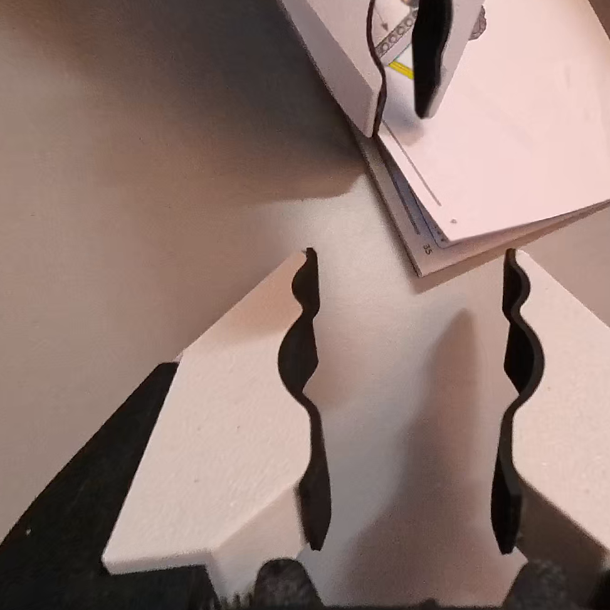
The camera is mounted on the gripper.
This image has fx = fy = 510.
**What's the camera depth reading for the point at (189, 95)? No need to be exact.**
0.18 m

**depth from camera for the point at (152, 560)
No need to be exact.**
0.07 m

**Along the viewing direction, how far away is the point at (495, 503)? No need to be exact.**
0.14 m

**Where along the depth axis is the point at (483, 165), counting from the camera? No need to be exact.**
0.18 m

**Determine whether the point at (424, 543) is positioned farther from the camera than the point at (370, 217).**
no

